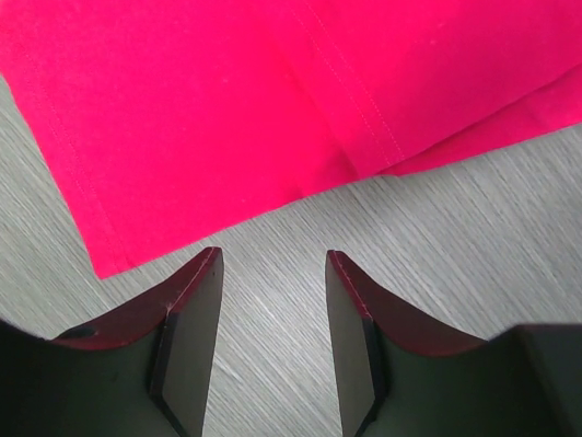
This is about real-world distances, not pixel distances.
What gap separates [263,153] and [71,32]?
123 millimetres

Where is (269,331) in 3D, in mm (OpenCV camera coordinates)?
(-13, 69, 262)

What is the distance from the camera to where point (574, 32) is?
0.187 metres

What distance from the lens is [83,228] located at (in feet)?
0.852

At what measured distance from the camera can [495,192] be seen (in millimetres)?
219

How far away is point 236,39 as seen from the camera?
8.36 inches

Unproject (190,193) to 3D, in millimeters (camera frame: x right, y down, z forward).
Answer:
(-57, -14, 242)

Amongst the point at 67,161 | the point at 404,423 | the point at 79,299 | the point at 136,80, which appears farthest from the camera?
the point at 79,299

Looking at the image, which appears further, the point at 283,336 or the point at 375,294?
the point at 283,336

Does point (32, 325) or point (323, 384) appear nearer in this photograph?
point (323, 384)

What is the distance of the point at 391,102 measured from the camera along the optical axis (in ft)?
0.674

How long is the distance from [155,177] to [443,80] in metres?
0.160

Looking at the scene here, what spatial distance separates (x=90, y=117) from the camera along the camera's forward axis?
0.782 ft

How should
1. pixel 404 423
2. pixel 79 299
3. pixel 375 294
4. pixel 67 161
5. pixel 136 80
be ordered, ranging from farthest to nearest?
pixel 79 299
pixel 67 161
pixel 136 80
pixel 375 294
pixel 404 423

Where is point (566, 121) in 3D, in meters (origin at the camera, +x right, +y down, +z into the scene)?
(0.128, -0.045, 0.199)

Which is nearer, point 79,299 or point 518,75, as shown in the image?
point 518,75

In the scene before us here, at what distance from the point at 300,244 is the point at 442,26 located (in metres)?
0.130

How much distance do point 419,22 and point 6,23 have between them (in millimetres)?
219

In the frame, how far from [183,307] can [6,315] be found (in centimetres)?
26.9

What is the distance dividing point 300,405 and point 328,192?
0.140 meters

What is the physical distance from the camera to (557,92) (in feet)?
0.642

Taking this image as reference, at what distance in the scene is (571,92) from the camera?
19.5 centimetres

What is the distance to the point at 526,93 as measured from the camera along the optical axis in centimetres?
19.7
